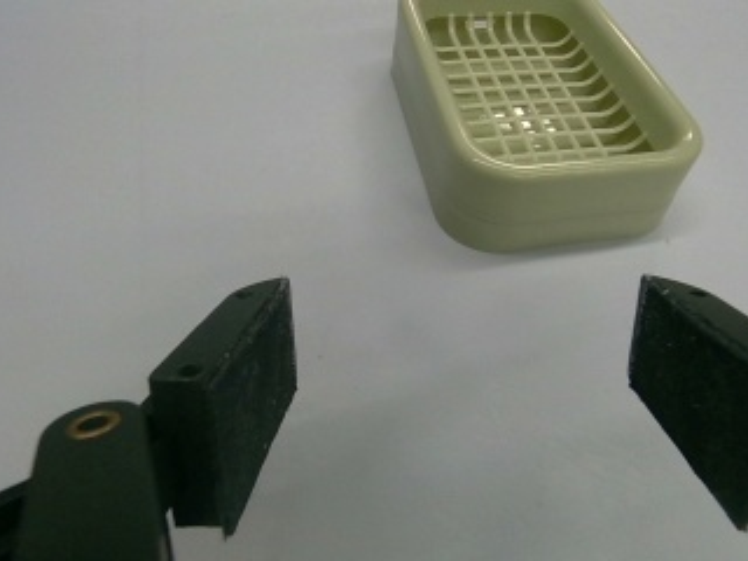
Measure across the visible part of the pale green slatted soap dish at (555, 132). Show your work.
True span ≈ 9.8 cm
Edge pixels: (407, 126), (695, 126)
Span in the image = 695 - 407 = 288 px
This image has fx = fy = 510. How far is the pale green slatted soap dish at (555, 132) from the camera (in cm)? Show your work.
Distance from the camera = focal length * true span / span in the image = 510 * 9.8 / 288 = 17.4 cm
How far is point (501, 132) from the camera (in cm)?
18.2
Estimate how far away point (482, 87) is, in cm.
19.5
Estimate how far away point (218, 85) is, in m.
0.213
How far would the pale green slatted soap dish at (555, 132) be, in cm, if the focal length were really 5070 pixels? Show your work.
Distance from the camera = focal length * true span / span in the image = 5070 * 9.8 / 288 = 172.5 cm
